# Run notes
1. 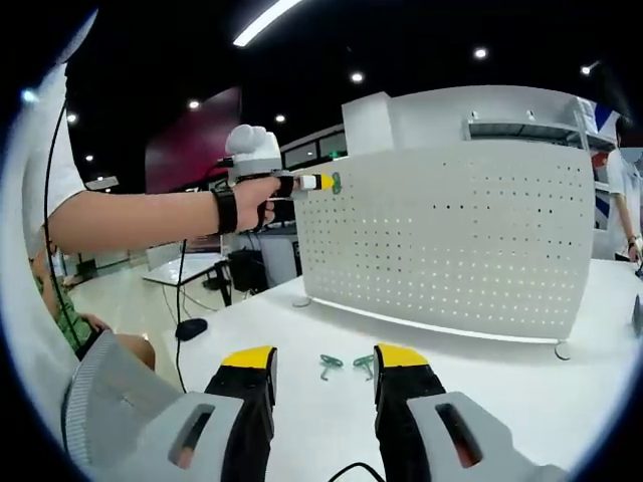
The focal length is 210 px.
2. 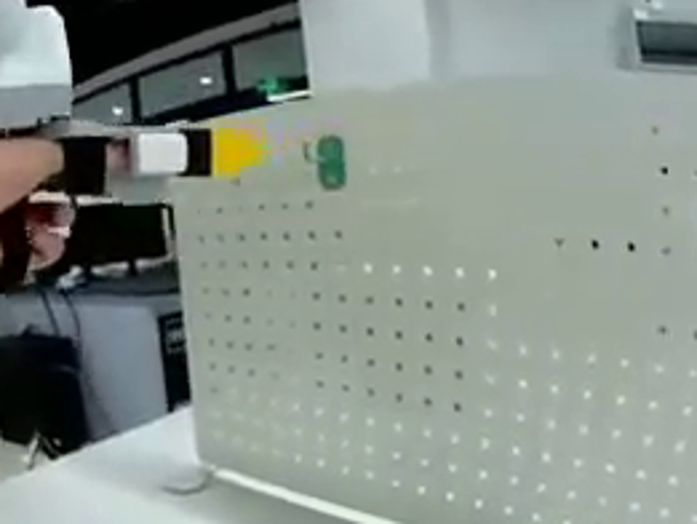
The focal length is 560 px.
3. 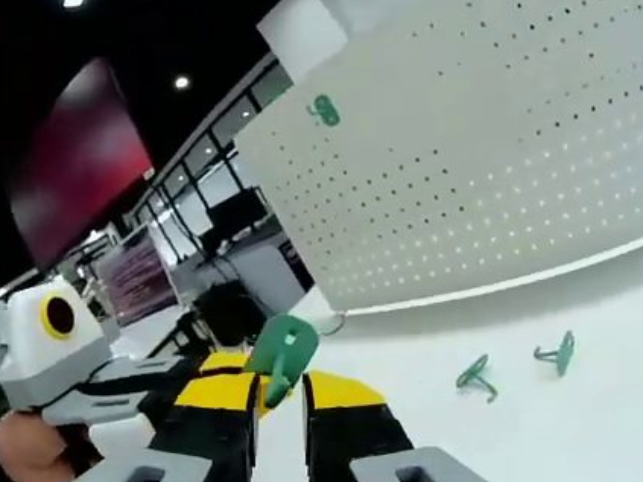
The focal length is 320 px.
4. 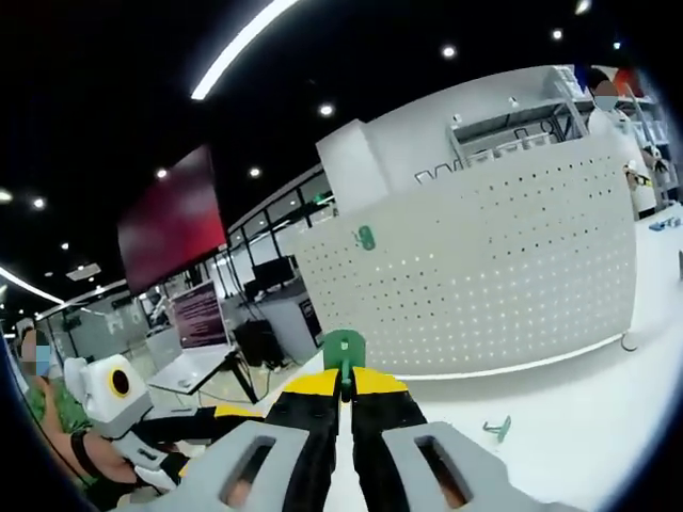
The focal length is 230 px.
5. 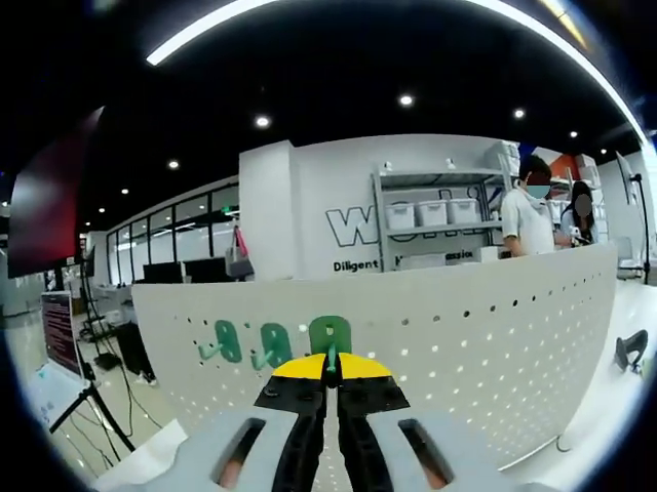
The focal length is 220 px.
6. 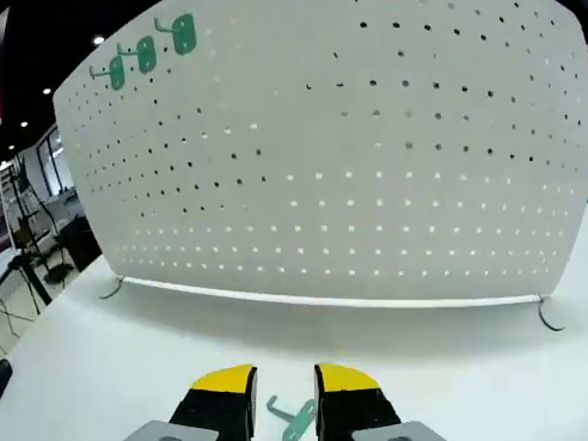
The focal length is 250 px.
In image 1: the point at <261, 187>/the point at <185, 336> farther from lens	the point at <185, 336>
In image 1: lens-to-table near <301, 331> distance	46 cm
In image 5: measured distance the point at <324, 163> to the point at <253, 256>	148 cm
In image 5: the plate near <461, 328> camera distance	14 cm
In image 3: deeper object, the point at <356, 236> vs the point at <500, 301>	the point at <356, 236>
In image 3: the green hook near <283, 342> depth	13 cm
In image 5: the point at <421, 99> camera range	211 cm
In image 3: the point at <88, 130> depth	57 cm
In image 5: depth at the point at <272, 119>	248 cm
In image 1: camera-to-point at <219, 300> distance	243 cm
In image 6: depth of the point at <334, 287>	27 cm
